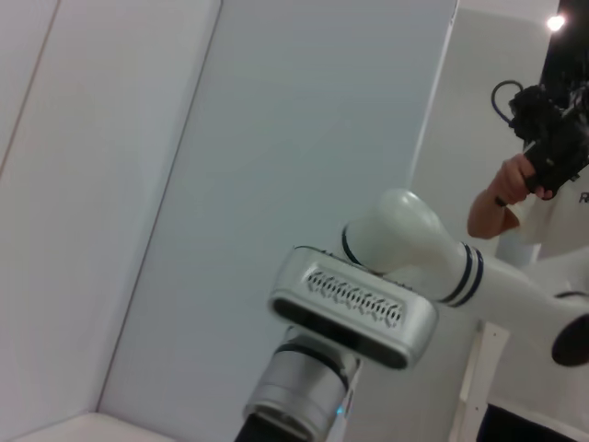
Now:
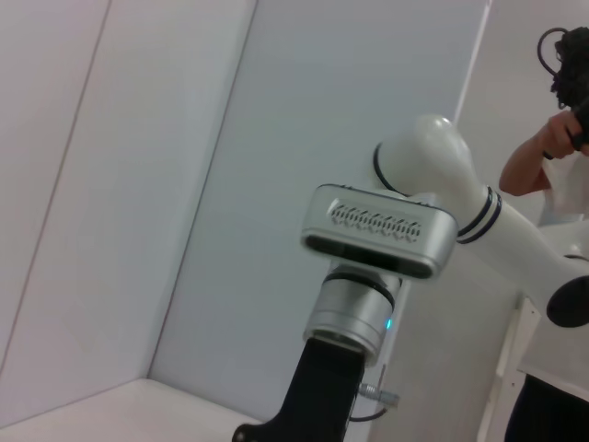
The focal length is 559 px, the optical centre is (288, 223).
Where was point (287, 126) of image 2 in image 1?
[248, 140]
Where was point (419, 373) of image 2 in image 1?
[383, 400]
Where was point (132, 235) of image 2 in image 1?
[79, 253]
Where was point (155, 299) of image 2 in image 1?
[105, 324]
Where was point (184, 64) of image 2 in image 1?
[139, 72]
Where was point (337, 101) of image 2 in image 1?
[300, 115]
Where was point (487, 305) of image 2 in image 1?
[449, 328]
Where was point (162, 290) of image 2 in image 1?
[113, 314]
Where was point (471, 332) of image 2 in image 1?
[434, 357]
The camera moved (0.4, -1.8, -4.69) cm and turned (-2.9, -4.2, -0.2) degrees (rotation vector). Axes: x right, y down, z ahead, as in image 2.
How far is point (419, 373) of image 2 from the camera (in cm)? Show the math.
Match in image 1: (383, 400)
Lens distortion: small
Without the rotation = (383, 400) rotated by (2.9, 4.2, 0.2) degrees = (423, 372)
Shift in x = 423 - 419 = 4 px, too small to triangulate
Depth ≈ 198.4 cm
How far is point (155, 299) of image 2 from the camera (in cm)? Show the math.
Match in image 1: (105, 324)
Lens distortion: small
Without the rotation = (105, 324) rotated by (2.9, 4.2, 0.2) degrees = (150, 293)
Shift in y = 293 - 299 = -6 px, too small to triangulate
Depth ≈ 97.0 cm
